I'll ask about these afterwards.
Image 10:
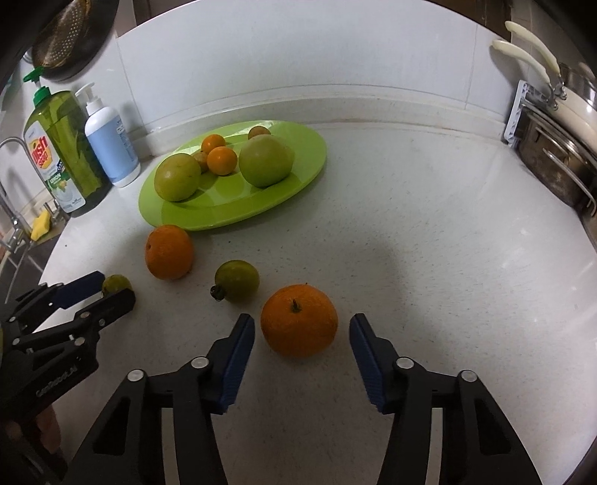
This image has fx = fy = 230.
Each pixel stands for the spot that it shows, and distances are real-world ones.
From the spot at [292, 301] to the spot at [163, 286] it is 12 cm.
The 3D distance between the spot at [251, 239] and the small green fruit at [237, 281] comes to 6 cm.
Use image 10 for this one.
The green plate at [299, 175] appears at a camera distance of 20 cm.
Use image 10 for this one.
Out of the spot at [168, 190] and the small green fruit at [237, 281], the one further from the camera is the spot at [168, 190].
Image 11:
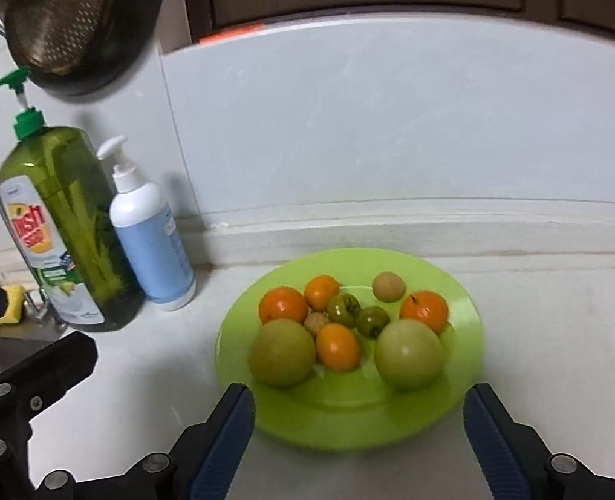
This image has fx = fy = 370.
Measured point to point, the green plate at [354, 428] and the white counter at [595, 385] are 20 cm apart.
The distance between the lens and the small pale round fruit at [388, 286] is 33 cm.
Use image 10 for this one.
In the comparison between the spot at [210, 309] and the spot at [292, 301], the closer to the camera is the spot at [292, 301].
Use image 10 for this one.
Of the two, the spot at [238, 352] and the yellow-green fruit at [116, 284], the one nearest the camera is the spot at [238, 352].
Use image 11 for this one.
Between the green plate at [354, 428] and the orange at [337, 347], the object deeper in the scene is the orange.
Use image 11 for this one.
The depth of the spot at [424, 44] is 28 cm.
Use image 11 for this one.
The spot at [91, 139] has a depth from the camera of 38 cm.
